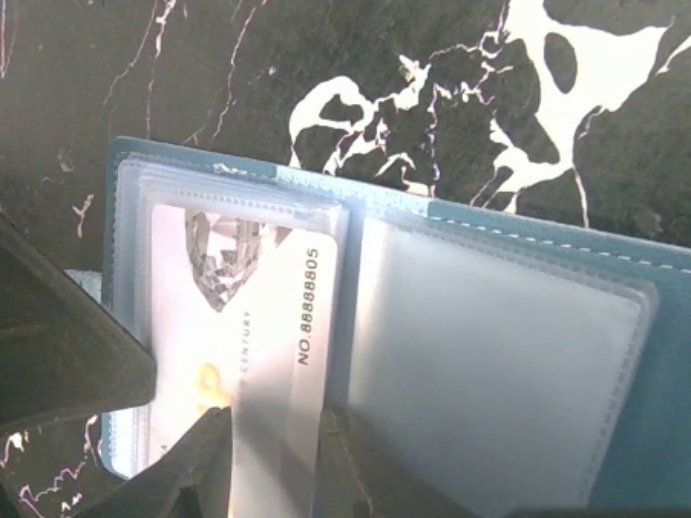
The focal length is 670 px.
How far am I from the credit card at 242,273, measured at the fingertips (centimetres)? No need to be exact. 3 cm
